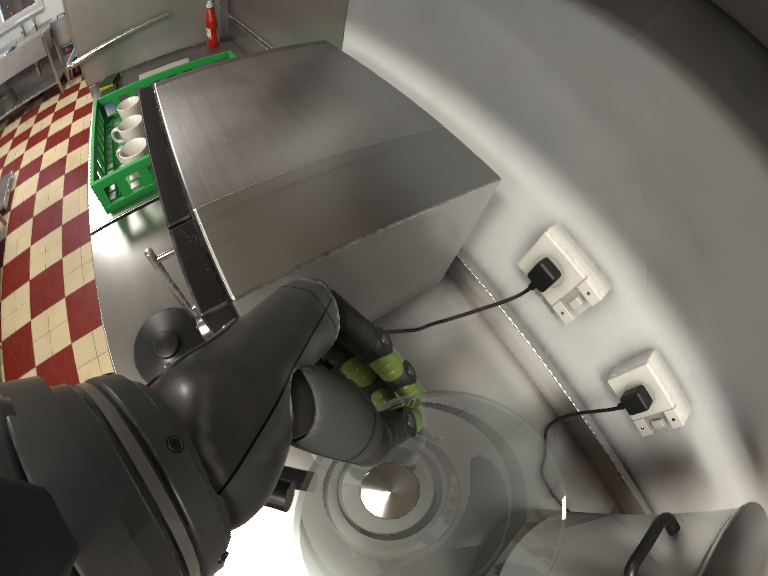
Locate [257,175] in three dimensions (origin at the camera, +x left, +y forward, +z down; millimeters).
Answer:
(138, 335, -123)

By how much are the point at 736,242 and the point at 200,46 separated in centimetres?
179.5

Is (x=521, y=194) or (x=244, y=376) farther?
(x=521, y=194)

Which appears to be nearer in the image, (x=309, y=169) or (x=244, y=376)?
(x=244, y=376)

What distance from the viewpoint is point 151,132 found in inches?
13.87

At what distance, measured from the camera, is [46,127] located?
6.255 ft

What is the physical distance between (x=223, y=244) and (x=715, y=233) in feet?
1.688

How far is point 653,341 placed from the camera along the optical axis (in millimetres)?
356

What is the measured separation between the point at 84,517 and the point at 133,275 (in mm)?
695

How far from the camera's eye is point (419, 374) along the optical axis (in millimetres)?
560

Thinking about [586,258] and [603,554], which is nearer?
[603,554]

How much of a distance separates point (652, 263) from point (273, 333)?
0.433 m

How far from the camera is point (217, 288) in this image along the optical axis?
0.268 metres

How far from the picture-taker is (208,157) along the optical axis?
0.339 meters

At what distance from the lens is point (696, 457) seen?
318mm

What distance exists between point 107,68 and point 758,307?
1987 millimetres

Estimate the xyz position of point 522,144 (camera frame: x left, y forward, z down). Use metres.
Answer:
(-0.195, 0.415, -0.202)

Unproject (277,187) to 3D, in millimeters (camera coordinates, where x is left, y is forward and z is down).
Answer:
(112, 331, -106)

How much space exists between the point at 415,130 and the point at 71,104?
13.903 ft

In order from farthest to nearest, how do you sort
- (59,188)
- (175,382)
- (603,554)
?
(59,188) → (603,554) → (175,382)

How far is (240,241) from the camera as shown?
0.292m

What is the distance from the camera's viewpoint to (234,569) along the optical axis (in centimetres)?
34.8

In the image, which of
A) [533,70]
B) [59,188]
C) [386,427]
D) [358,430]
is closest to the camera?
[358,430]
